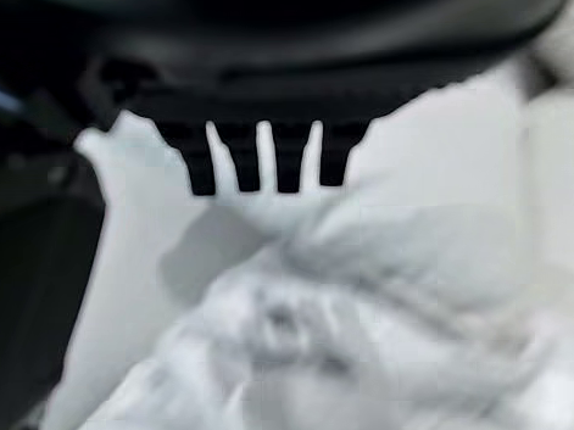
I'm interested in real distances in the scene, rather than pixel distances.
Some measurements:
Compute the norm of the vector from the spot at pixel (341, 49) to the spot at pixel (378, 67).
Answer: 0.9cm
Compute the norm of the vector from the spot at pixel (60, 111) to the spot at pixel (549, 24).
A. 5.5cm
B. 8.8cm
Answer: B. 8.8cm
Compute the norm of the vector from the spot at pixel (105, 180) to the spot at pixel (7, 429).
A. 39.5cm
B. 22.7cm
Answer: A. 39.5cm
